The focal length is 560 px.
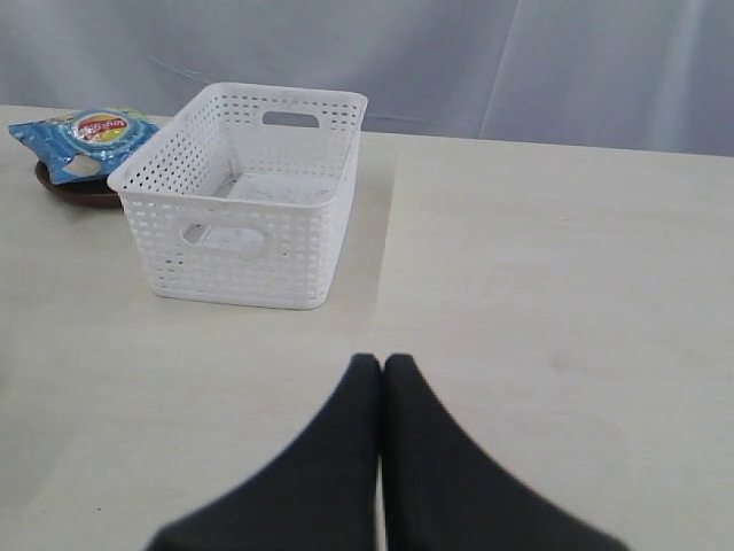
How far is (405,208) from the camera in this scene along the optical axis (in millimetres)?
522

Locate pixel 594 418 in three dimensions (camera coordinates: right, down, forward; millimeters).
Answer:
(132, 96, 329)

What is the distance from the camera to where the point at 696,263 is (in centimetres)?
46.2

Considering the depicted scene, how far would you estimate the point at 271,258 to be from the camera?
0.370 meters

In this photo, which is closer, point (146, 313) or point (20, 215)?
point (146, 313)

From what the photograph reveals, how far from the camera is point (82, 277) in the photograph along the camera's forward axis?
424 mm

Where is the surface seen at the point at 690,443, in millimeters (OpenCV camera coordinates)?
(180, 106, 317)

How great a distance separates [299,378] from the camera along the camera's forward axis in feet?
1.139

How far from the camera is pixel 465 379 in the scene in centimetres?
35.0

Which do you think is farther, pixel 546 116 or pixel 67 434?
pixel 546 116

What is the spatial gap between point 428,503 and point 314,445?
0.81 inches

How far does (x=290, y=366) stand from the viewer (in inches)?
13.98

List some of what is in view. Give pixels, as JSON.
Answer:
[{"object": "basket", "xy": [248, 241]}]

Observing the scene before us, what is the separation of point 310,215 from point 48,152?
0.294 meters

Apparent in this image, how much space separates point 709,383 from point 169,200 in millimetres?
352

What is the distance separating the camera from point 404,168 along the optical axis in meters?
0.588

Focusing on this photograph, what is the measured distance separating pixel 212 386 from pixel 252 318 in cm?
6.3

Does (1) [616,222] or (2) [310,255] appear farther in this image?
(1) [616,222]
